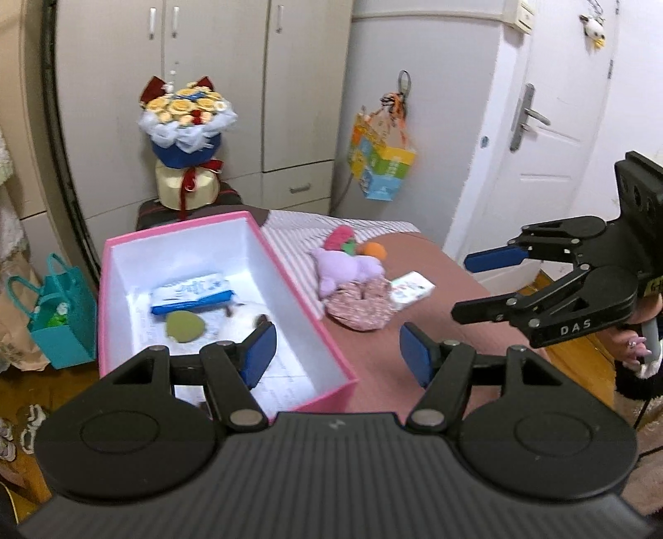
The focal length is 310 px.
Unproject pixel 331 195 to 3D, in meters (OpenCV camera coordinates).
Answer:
(-0.013, -0.295, 1.515)

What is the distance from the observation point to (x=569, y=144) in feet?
3.099

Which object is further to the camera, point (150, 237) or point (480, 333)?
point (480, 333)

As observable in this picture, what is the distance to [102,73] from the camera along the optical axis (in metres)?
0.593

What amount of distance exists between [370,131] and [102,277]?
88.8 centimetres

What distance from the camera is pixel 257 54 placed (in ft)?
2.830

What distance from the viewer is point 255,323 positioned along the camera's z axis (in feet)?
1.027

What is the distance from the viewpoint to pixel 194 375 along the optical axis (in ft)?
0.284

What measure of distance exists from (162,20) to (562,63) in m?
1.271

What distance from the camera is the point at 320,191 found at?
1.405m

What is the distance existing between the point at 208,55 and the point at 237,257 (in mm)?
758

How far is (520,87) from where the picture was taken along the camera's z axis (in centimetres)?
66.9

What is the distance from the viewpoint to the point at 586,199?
3.886 feet

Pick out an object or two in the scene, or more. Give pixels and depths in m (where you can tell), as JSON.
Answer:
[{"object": "colourful gift bag", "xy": [381, 162], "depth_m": 0.906}, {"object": "small white pack", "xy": [412, 288], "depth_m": 0.470}, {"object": "white door", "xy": [555, 126]}, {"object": "purple plush", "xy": [348, 270], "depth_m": 0.463}, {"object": "orange ball", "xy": [373, 250], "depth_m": 0.517}, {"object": "blue-white pack", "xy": [191, 292], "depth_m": 0.384}]

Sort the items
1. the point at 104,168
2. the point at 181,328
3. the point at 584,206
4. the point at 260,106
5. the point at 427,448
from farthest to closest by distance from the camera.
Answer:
the point at 584,206 → the point at 260,106 → the point at 104,168 → the point at 181,328 → the point at 427,448

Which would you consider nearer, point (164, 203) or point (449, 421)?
point (449, 421)

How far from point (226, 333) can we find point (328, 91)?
109.3cm

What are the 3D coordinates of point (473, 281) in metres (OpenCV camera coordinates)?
(0.262, 0.048, 0.540)
